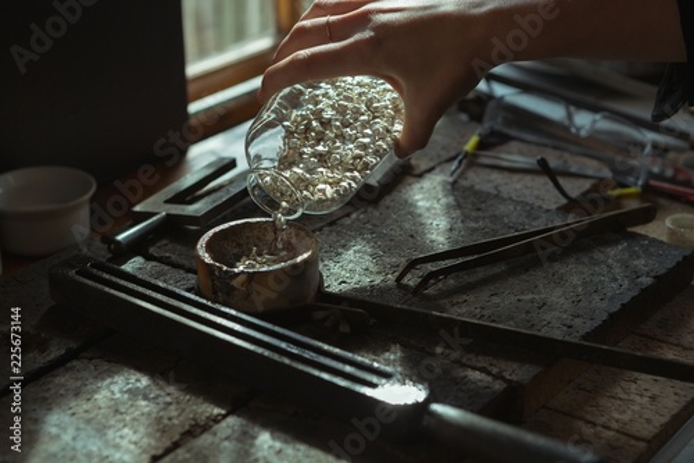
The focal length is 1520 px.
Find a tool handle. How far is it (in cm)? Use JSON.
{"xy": [133, 234], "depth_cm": 92.6}
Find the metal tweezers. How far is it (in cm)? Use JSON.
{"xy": [526, 244], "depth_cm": 90.9}
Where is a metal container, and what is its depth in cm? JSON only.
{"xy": [257, 273], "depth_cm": 82.7}
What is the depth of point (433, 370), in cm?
80.8
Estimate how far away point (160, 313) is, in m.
0.816
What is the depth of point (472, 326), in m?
0.826
